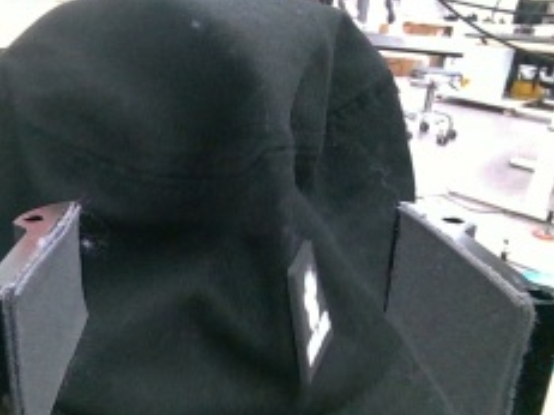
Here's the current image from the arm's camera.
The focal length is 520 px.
I want to know how far the spot at <58, 123> is from the camera.
Answer:
16.1 centimeters
I want to know how far the spot at <272, 365> is from the camera.
Answer:
14.6 centimeters
I want to know how far the spot at <265, 387> is from the camera.
Answer:
14.6 centimeters
I want to know how far the spot at <514, 245> is from the camera.
Answer:
232.6 centimeters
I want to know how far the spot at <219, 322> is from the camera.
Answer:
14.8 centimeters
